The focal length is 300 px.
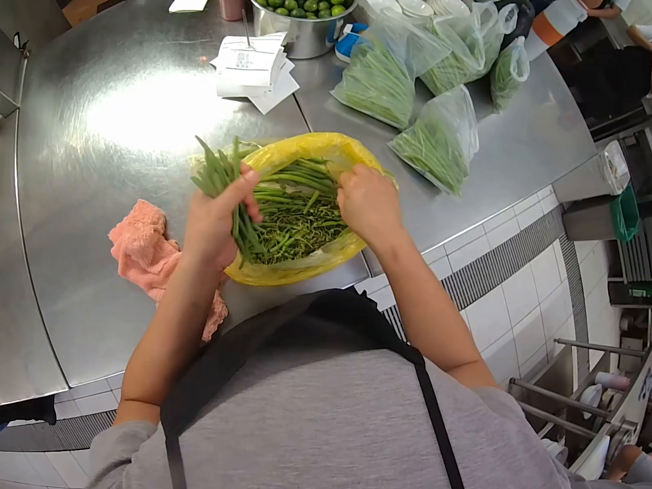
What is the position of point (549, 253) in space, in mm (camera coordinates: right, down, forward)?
(1568, 74, 1688)

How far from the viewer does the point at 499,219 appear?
158.2cm

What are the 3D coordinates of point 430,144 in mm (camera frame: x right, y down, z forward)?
(168, -157, 441)

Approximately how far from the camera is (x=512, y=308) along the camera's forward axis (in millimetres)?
1541

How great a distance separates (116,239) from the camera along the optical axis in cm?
36.7

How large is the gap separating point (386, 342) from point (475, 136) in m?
0.401

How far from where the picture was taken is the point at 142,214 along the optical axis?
36.4 centimetres

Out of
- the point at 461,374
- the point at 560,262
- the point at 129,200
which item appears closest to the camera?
the point at 461,374

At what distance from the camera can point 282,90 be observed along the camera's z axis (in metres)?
0.429

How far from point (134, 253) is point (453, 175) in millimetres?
479

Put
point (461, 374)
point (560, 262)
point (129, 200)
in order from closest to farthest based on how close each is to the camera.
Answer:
point (461, 374) < point (129, 200) < point (560, 262)

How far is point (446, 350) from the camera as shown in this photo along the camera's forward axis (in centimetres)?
32.3

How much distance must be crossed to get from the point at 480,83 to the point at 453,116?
0.177 m

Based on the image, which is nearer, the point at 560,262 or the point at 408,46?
the point at 408,46

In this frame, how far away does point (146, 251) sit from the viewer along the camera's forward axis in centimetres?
35.4

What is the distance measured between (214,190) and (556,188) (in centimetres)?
246.4

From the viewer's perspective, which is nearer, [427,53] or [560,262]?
[427,53]

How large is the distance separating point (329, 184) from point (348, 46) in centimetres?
25.2

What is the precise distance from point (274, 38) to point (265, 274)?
344 millimetres

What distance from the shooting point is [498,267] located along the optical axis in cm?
158.6

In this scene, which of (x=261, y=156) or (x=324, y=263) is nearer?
(x=261, y=156)

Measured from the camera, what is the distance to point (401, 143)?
0.451m

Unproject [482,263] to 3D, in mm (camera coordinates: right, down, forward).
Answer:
(892, 112, 1555)
